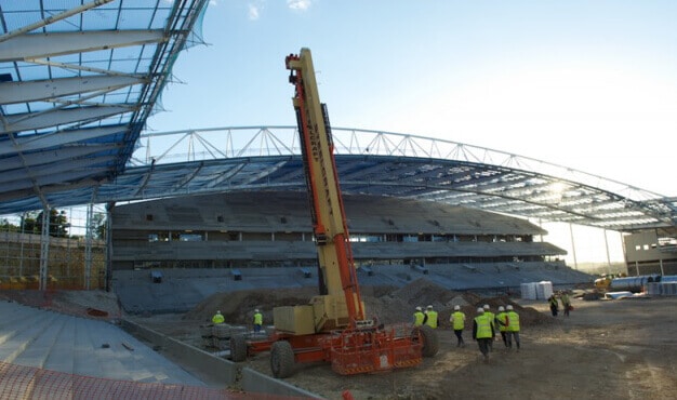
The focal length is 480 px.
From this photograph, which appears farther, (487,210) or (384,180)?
(487,210)

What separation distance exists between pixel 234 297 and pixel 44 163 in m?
14.9

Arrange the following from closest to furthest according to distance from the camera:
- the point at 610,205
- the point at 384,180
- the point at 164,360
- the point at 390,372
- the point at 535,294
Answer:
the point at 390,372, the point at 164,360, the point at 535,294, the point at 384,180, the point at 610,205

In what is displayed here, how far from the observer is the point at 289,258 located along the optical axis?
179ft

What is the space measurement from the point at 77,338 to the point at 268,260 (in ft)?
117

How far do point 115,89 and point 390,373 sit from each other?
15.0 metres

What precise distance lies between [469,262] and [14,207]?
53370 millimetres

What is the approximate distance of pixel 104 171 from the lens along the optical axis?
106 feet

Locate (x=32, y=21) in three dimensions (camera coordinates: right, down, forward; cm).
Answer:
(-868, -509, 1373)

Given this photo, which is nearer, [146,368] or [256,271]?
[146,368]

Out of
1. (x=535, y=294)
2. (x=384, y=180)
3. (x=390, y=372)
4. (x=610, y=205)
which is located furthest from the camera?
(x=610, y=205)

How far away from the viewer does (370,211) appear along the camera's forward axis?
6662 cm

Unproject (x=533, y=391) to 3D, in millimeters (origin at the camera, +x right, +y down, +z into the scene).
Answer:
(3986, 3920, 9867)

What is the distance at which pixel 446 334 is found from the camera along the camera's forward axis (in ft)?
67.0

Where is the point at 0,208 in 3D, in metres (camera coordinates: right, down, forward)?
(-26.90, 0.65, 38.47)

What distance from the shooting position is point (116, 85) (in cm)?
1875

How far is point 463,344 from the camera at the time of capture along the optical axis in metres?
16.6

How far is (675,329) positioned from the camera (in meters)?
18.7

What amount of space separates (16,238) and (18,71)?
27278 mm

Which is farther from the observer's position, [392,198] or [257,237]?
[392,198]

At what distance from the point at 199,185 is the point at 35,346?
33493 millimetres

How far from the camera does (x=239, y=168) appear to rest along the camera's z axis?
4184 cm

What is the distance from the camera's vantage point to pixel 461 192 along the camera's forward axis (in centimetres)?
6031
